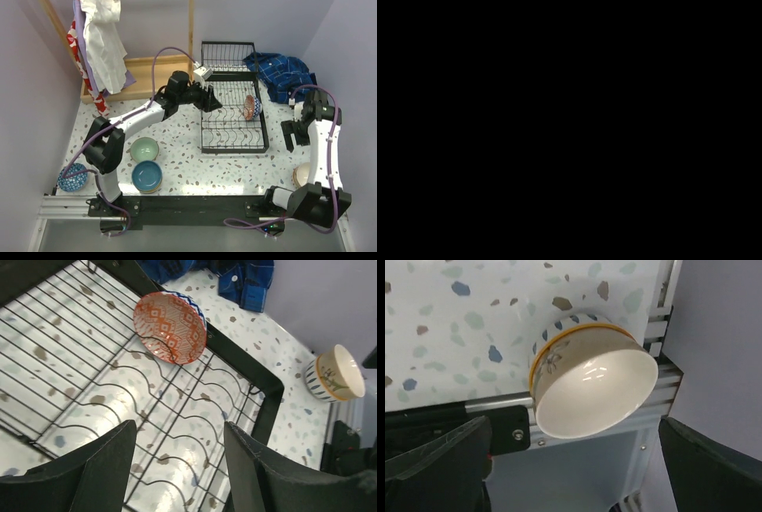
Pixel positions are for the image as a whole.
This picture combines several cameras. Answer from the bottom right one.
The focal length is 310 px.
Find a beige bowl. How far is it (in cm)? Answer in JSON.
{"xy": [589, 378], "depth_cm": 31.0}
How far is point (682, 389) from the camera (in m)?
0.397
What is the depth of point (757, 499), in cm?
6.7
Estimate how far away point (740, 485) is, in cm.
7.4
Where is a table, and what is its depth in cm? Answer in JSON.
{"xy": [437, 303], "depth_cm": 26.5}
